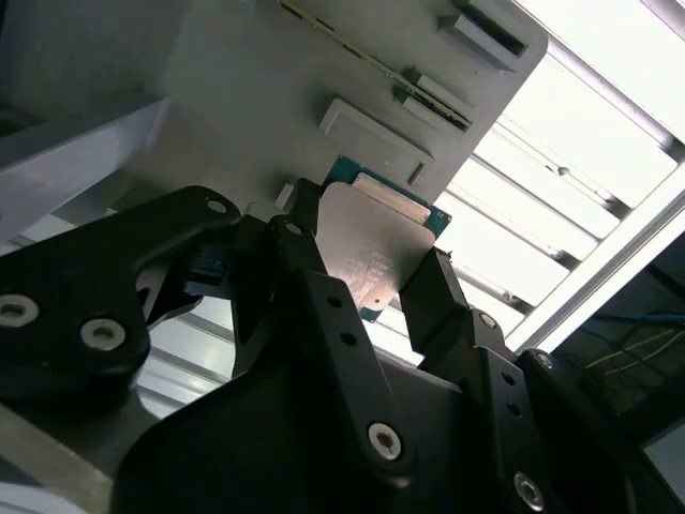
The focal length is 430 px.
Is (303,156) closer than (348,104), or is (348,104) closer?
(348,104)

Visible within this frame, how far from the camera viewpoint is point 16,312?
6.0cm

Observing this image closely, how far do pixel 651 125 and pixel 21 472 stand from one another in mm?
279

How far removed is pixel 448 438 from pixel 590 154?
20.7 centimetres

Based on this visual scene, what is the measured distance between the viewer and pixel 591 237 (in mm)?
250

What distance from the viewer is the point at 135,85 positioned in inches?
7.84

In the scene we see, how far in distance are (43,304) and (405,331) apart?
240mm

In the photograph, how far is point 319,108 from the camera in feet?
0.676

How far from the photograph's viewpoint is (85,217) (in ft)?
0.762

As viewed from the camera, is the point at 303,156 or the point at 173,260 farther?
the point at 303,156

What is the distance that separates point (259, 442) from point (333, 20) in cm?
18.3

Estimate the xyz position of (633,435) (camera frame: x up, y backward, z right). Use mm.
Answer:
(-505, -1193, 822)

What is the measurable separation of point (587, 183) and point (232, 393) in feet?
0.772

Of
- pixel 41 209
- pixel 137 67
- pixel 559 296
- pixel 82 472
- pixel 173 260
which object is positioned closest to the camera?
pixel 82 472

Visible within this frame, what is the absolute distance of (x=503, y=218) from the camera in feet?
0.798

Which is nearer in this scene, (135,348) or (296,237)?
(135,348)

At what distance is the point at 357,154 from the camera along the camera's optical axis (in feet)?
0.665

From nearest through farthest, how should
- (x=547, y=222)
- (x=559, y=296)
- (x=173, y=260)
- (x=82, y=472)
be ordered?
1. (x=82, y=472)
2. (x=173, y=260)
3. (x=547, y=222)
4. (x=559, y=296)

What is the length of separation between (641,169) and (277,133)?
198 millimetres

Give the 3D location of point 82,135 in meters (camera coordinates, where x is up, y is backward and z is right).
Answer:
(0.039, -0.136, -0.085)

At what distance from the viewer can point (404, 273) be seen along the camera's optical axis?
14.8 centimetres

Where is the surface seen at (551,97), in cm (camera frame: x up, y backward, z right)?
(8.0, -21.2, 10.5)

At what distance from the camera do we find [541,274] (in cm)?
26.1
